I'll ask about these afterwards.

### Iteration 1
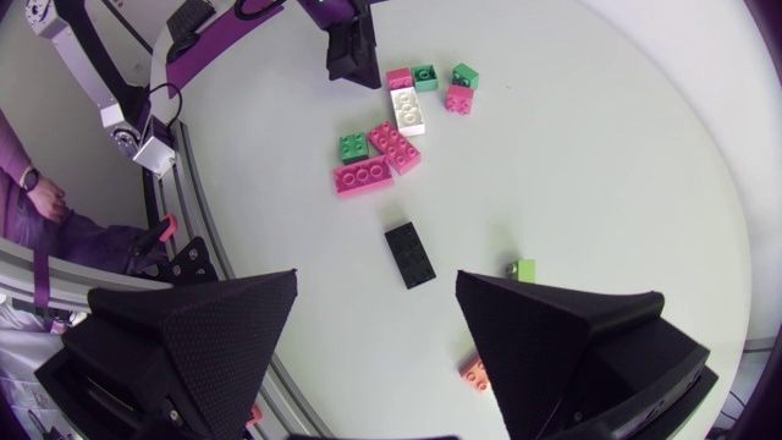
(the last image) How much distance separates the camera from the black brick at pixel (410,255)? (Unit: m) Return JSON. {"estimate_m": 0.275}

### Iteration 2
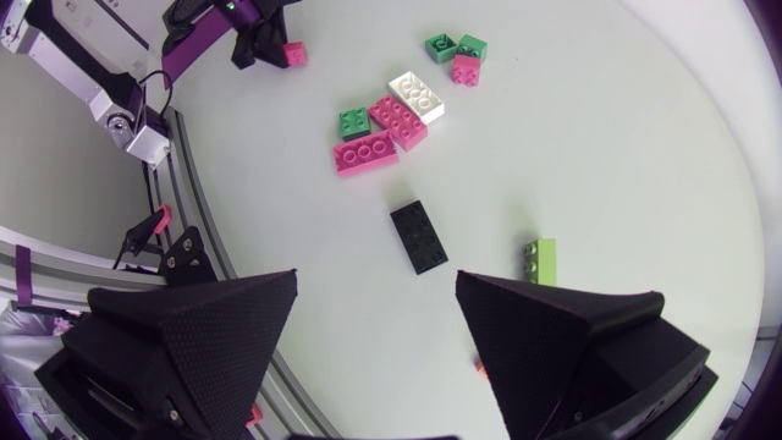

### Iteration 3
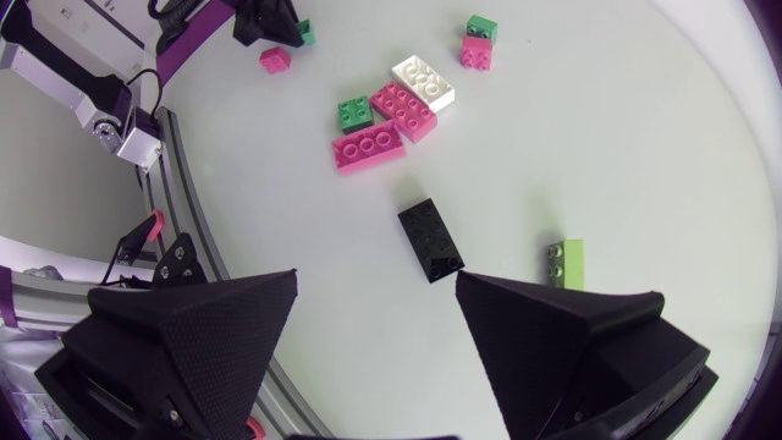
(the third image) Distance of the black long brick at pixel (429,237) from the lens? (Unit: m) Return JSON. {"estimate_m": 0.219}
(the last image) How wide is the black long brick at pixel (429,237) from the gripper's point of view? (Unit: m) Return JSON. {"estimate_m": 0.030}
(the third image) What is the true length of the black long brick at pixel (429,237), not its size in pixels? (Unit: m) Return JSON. {"estimate_m": 0.064}
